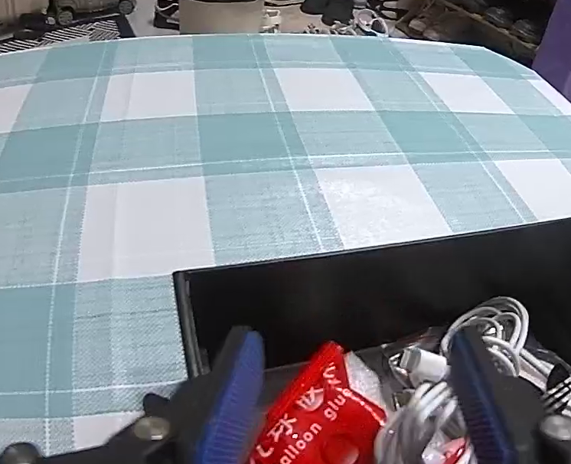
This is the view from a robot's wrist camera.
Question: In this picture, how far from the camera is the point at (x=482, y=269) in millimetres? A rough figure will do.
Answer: Roughly 186 mm from the viewpoint.

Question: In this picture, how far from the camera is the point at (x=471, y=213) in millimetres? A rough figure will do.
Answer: Roughly 296 mm from the viewpoint.

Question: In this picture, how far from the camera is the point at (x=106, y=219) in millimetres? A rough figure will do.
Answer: Roughly 261 mm from the viewpoint.

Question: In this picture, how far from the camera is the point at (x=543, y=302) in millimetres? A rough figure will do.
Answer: Roughly 204 mm from the viewpoint.

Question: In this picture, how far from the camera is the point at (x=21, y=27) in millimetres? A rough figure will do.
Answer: Roughly 1434 mm from the viewpoint.

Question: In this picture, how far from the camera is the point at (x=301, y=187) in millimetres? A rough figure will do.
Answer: Roughly 298 mm from the viewpoint.

